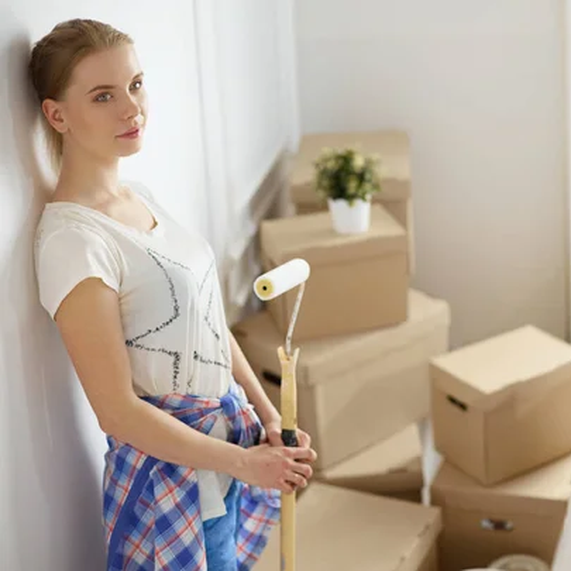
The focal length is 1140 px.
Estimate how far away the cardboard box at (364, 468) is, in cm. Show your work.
Opposite edges: (320, 480), (419, 428)
Real size ~ 26.4 cm
Size in the image = sqrt((419 - 320)**2 + (480 - 428)**2) = 112 px
Distance from the camera = focal length * real size / size in the image = 1140 * 26.4 / 112 = 268.7 cm
